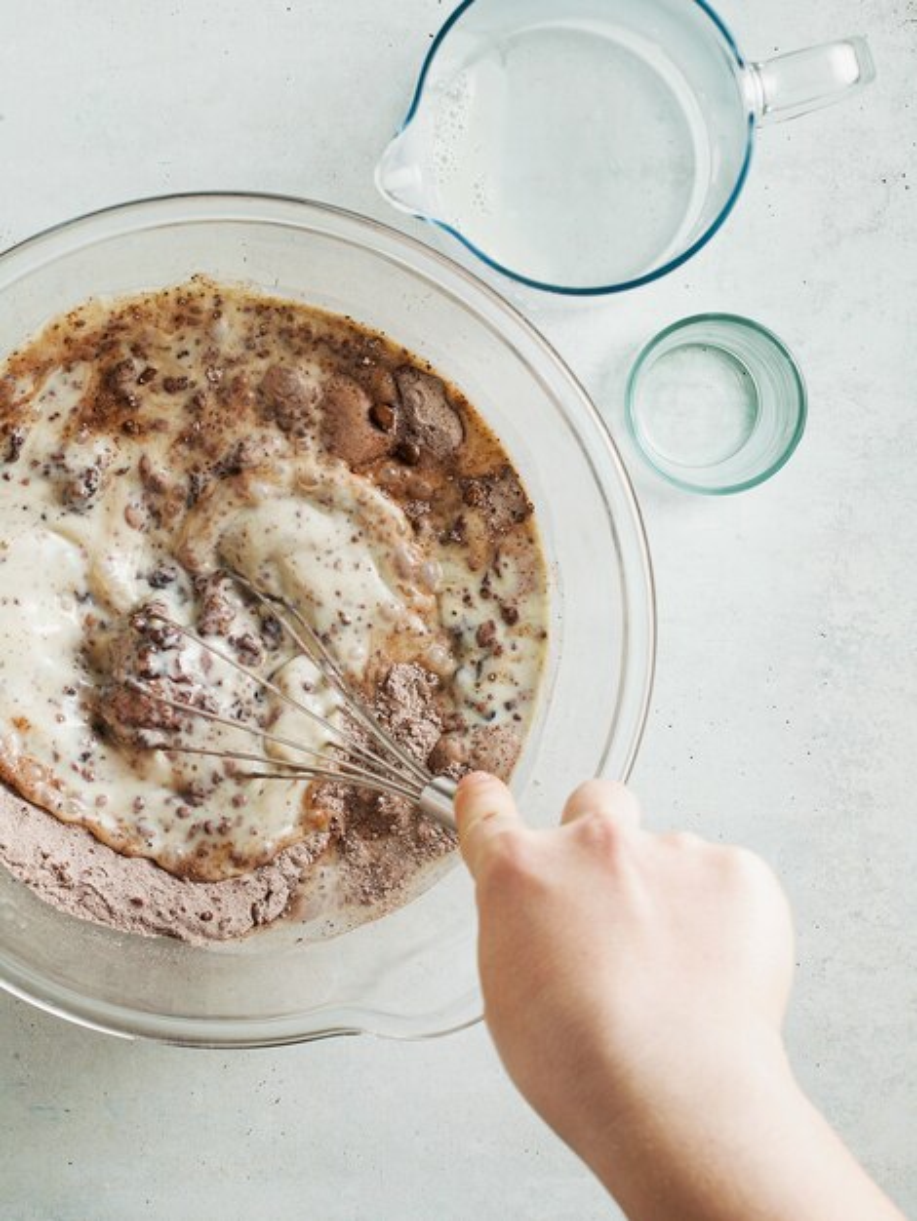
What does the small glass dish measure across? Give it in cm. No need to be exact. Don't use digits.
Six centimetres.
Give me the depth of the small glass dish. Give it in cm. No need to be exact. Don't use digits.
Sixty-two centimetres.
